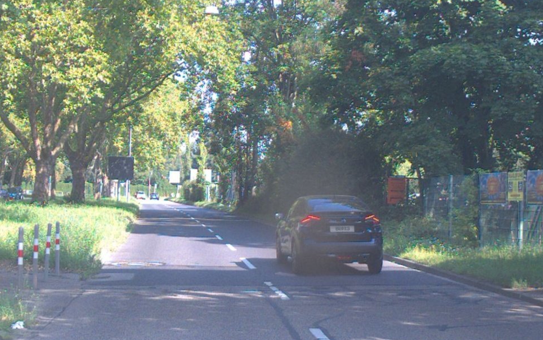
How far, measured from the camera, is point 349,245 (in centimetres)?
1724

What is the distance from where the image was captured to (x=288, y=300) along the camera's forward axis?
12990 mm

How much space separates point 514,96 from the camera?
26.4 meters

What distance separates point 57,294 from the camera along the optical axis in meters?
13.6

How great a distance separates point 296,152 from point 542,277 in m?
24.8

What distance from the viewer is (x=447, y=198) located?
2529 cm

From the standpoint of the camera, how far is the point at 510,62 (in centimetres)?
3017

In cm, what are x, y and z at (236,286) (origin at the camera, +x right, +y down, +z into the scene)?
(-60, 189, 1542)

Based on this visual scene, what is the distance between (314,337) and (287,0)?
39.4 metres

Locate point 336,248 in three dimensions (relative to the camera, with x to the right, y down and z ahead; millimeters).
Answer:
(1224, 1418, 17212)

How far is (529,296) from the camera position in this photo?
13701 millimetres

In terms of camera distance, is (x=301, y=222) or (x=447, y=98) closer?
(x=301, y=222)

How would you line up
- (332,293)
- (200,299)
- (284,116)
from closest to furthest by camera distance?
(200,299)
(332,293)
(284,116)

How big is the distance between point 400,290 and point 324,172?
20.0 meters

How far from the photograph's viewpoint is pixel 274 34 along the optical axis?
53972mm

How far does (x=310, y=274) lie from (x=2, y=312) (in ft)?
27.4

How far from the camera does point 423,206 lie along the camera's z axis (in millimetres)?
27992

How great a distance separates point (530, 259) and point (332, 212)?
382 centimetres

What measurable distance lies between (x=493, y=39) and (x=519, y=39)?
31.3 inches

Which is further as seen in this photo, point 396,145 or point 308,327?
point 396,145

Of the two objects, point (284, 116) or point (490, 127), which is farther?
point (284, 116)

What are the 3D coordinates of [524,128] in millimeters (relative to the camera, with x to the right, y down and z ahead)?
(7457, -1147, 27407)

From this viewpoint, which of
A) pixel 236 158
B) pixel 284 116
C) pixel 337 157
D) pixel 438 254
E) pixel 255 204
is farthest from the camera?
pixel 236 158
